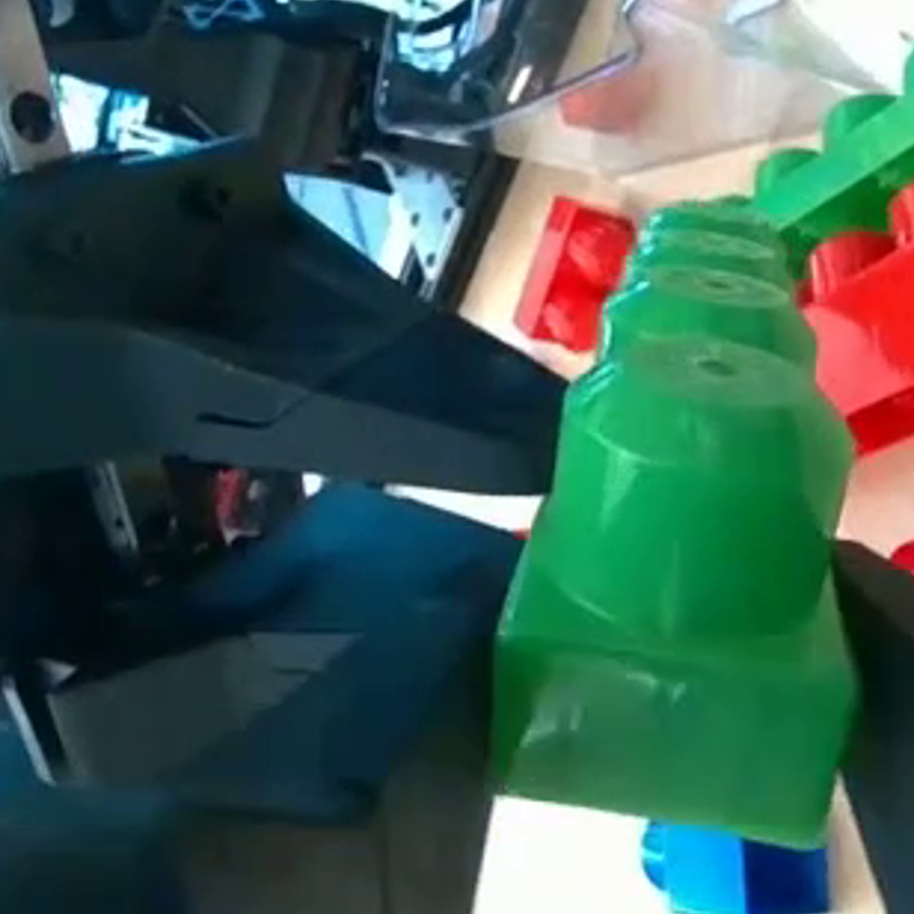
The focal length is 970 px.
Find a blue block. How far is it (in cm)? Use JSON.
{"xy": [746, 882], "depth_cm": 26.6}
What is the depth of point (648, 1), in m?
0.46
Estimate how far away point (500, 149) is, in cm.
55.7
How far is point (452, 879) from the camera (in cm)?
7.4
